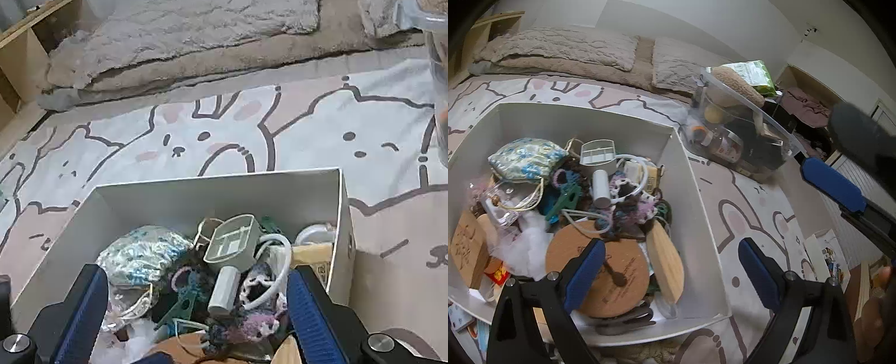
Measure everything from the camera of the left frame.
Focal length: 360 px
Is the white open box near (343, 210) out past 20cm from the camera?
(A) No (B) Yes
B
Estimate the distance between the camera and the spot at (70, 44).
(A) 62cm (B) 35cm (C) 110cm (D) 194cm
C
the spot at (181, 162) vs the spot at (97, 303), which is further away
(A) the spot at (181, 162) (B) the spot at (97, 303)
A
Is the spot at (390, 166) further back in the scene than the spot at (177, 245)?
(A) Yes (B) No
A
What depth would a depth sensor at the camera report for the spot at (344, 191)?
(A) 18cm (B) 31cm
B
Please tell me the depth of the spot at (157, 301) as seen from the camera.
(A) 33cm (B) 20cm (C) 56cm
A
